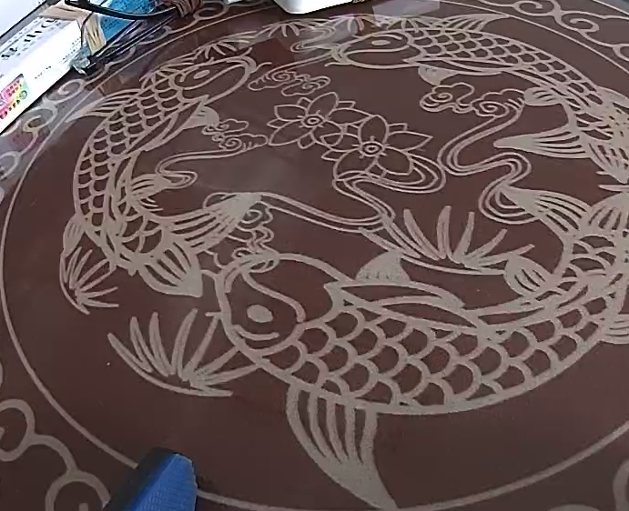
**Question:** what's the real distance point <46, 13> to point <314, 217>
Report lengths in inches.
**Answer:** 8.5 inches.

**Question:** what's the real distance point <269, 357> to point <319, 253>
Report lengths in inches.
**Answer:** 1.3 inches.

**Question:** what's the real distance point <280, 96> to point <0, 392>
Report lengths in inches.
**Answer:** 5.6 inches.

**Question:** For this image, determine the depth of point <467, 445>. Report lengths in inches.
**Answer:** 4.5 inches.

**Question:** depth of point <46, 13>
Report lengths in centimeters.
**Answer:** 26.2 centimeters.

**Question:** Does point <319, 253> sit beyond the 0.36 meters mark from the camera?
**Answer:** No.

